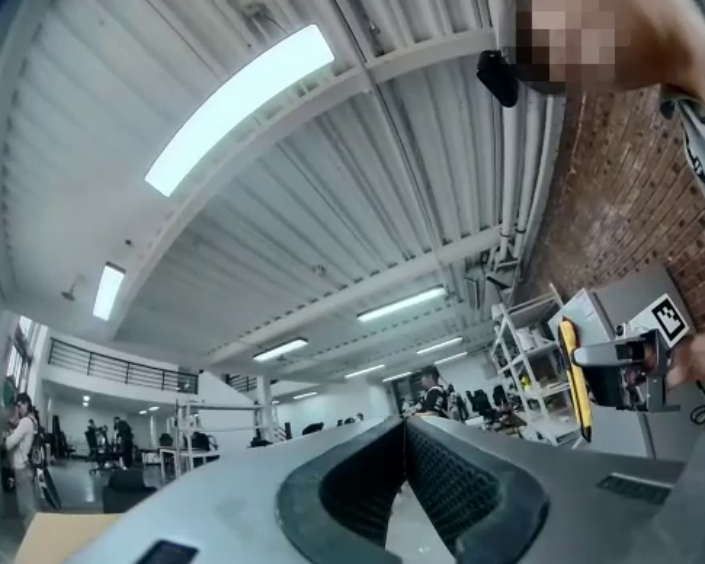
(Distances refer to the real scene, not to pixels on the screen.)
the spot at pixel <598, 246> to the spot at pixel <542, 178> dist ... 2.1 feet
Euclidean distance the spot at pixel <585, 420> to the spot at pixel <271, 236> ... 7.4 feet
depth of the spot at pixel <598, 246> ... 3.2 feet
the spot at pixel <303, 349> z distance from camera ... 15.4 feet
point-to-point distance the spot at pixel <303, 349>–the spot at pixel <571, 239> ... 15.8 feet
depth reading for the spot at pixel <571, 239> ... 4.2 feet
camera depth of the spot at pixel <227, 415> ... 21.0 feet
